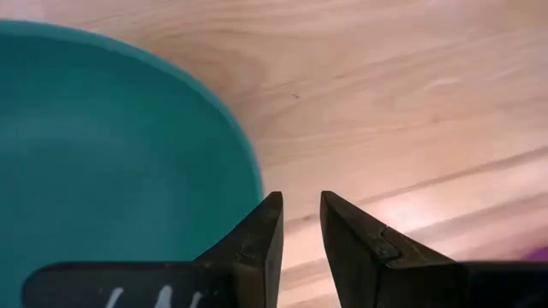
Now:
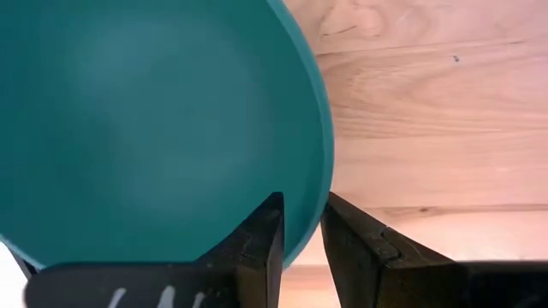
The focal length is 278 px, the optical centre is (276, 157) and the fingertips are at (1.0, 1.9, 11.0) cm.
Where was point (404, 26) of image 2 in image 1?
[243, 76]
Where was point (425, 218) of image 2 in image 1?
[307, 226]
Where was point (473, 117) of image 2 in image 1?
[323, 139]
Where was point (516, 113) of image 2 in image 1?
[354, 129]
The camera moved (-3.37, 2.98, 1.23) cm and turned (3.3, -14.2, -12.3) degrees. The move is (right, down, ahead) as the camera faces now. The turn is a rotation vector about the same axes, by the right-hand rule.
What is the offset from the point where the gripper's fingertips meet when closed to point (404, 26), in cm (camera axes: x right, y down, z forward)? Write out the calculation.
Match in image 1: (243, 76)
Lens distortion: small
With the camera's turn undone = (243, 76) rotated by (-3.3, 14.2, 12.3) degrees = (328, 95)
Parallax in x = 328 - 404 = -76 px
Pixels from centre = 328 - 276 = 52 px
Depth = (focal length × move right - pixels from centre × move ahead) / parallax = (278 × (-3.37) - 52 × 1.23) / (-76) = (-936.86 - 63.96) / (-76) = -1000.82 / (-76) = 13.2 cm
Right of the camera = (x - centre x) × depth / focal length = (404 - 276) × 13.2 / 278 = 6.1 cm
Down from the camera = (y - centre y) × depth / focal length = (26 - 157) × 13.2 / 278 = -6.2 cm
From the fingertips = (right, down, depth) - fingertips = (6.1, -6.2, 13.2) - (1.0, 1.9, 11.0) = (5.1, -8.1, 2.2) cm
If I closed now, would that point be between the fingertips? no
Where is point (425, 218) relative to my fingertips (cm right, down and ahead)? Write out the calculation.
Match in image 1: (307, 226)
Lens distortion: small
With the camera's turn undone = (307, 226) rotated by (-3.3, 14.2, 12.3) degrees = (362, 261)
Parallax in x = 362 - 425 = -63 px
Pixels from centre = 362 - 276 = 86 px
Depth = (focal length × move right - pixels from centre × move ahead) / parallax = (278 × (-3.37) - 86 × 1.23) / (-63) = (-936.86 - 105.78) / (-63) = -1042.64 / (-63) = 16.5 cm
Right of the camera = (x - centre x) × depth / focal length = (425 - 276) × 16.5 / 278 = 8.8 cm
Down from the camera = (y - centre y) × depth / focal length = (218 - 157) × 16.5 / 278 = 3.6 cm
From the fingertips = (right, down, depth) - fingertips = (8.8, 3.6, 16.5) - (1.0, 1.9, 11.0) = (7.8, 1.7, 5.5) cm
If I closed now, would that point be between the fingertips? no
